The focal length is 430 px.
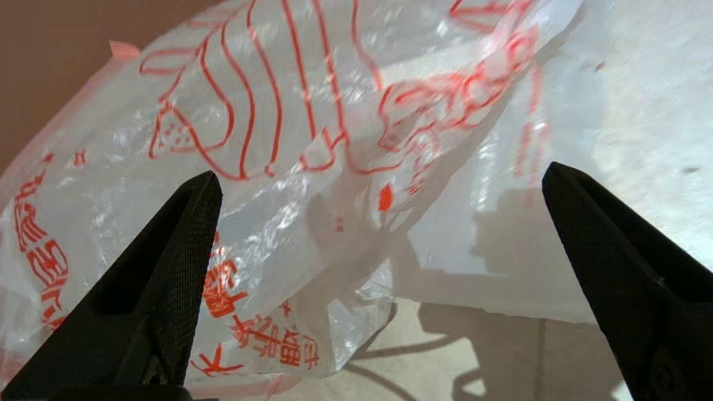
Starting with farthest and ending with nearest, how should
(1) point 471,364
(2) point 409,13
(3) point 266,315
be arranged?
1. (1) point 471,364
2. (2) point 409,13
3. (3) point 266,315

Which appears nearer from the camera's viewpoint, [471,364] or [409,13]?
[409,13]

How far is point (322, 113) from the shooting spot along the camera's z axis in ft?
0.87

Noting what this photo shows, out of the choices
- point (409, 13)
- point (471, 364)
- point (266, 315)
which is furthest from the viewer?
point (471, 364)

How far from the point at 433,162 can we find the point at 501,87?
0.07 meters

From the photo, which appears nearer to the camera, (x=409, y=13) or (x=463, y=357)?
(x=409, y=13)

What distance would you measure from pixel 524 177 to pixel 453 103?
3.06 inches

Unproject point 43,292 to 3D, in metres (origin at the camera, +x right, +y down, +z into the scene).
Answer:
(-0.185, 0.054, 0.251)

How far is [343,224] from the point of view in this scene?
26.0 cm

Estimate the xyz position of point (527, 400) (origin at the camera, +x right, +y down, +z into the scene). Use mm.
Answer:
(138, 162, 358)

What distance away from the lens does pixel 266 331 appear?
9.90 inches

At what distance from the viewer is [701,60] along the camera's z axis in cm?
28.6

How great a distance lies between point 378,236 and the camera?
0.31 metres

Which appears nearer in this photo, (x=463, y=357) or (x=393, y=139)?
(x=393, y=139)

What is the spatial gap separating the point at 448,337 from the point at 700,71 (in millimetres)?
271

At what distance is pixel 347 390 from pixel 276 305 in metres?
0.23

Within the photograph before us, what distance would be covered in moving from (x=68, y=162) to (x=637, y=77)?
0.38m

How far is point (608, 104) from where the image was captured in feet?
1.01

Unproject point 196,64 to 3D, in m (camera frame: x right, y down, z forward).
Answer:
(-0.097, -0.083, 0.261)

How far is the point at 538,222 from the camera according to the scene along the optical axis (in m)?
0.30

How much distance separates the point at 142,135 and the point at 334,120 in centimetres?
11.8

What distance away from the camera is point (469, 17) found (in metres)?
0.30

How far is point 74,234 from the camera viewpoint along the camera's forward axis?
0.818ft
